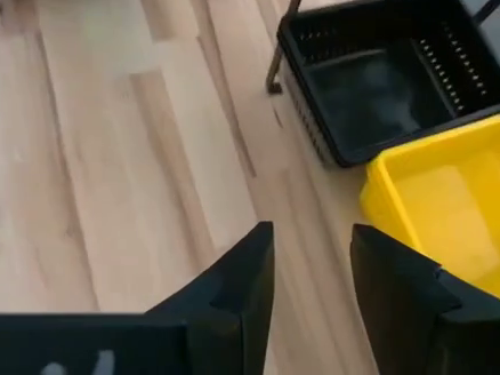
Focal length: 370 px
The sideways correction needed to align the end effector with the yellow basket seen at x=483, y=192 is 0.18 meters to the right.
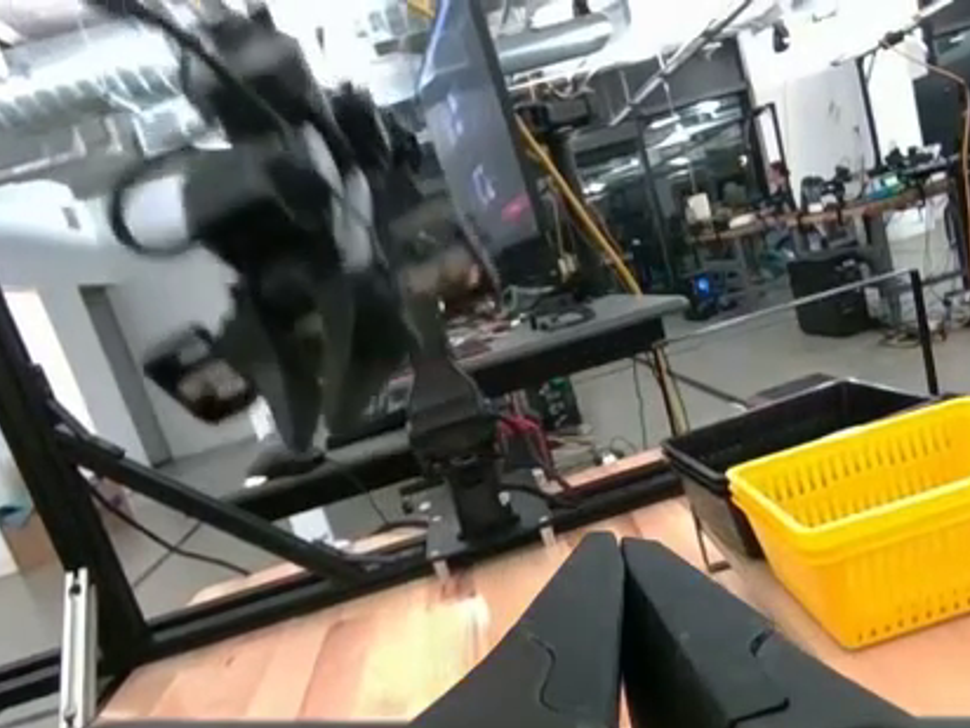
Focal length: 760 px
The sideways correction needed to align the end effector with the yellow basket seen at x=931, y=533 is 0.18 meters to the right.
